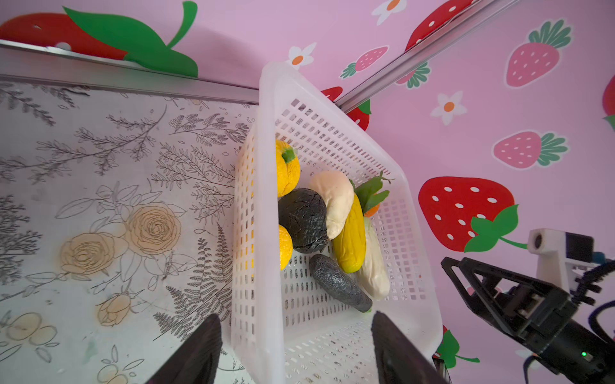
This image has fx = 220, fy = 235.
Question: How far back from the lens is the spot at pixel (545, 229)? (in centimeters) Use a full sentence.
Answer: From where the picture was taken, the spot at pixel (545, 229) is about 28.0cm away.

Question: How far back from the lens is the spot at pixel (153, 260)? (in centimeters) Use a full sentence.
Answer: From where the picture was taken, the spot at pixel (153, 260) is about 17.2cm away.

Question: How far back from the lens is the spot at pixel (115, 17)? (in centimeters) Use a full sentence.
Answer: From where the picture was taken, the spot at pixel (115, 17) is about 17.1cm away.

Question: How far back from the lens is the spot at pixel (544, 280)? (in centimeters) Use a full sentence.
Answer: From where the picture was taken, the spot at pixel (544, 280) is about 27.0cm away.

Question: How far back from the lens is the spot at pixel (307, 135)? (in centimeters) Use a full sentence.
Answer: From where the picture was taken, the spot at pixel (307, 135) is about 26.3cm away.

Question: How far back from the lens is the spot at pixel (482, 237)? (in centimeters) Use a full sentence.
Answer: From where the picture was taken, the spot at pixel (482, 237) is about 48.3cm away.

